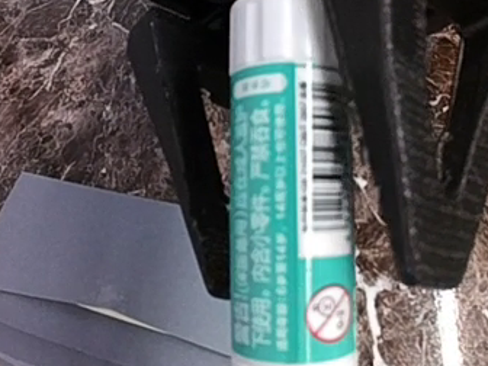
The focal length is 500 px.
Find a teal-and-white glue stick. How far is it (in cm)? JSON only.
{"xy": [292, 263], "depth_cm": 7.9}
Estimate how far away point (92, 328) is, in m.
0.266
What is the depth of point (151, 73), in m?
0.128
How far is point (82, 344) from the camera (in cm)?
25.9
